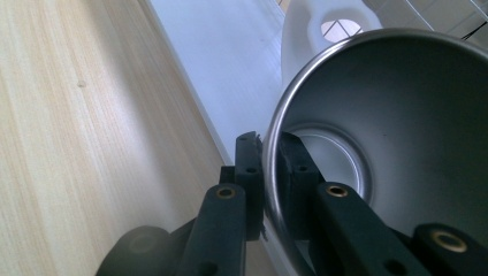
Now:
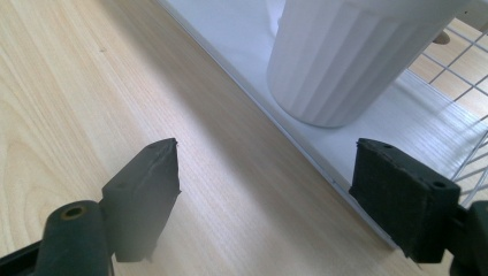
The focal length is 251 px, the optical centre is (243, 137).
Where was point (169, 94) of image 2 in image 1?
[146, 161]
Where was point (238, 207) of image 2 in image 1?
out of view
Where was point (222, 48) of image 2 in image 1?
[216, 115]
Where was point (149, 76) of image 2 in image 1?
[128, 131]
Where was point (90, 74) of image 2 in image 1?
[59, 117]
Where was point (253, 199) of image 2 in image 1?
out of view
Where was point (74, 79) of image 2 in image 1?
[38, 122]
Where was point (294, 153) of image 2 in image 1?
[262, 255]
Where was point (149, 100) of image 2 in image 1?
[122, 165]
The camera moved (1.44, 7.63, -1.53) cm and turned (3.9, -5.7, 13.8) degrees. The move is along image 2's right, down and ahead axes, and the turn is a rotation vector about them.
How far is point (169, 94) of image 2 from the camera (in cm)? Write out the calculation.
Match in image 1: (146, 161)
Lens distortion: small
With the camera's turn undone = (146, 161) rotated by (-3.9, 5.7, -13.8) degrees = (183, 196)
Parallax in y = 196 - 94 = 102 px
Pixels from centre = 196 - 137 = 59 px
Depth = (focal length * move down - pixels from centre * move ahead) / parallax = (251 * 7.63 - 59 * (-1.53)) / 102 = (1915.13 - (-90.27)) / 102 = 2005.4 / 102 = 19.7 cm
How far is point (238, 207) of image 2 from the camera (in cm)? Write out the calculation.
Match in image 1: out of view, so can't triangulate
Estimated depth ~ 15.4 cm
